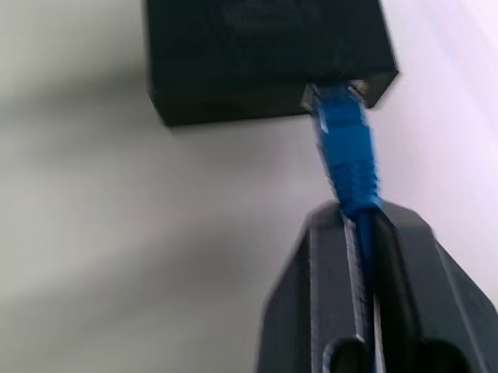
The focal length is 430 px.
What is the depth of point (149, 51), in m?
0.10
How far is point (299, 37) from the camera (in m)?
0.10
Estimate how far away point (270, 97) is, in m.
0.10
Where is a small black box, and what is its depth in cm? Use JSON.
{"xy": [254, 19], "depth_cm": 9.9}
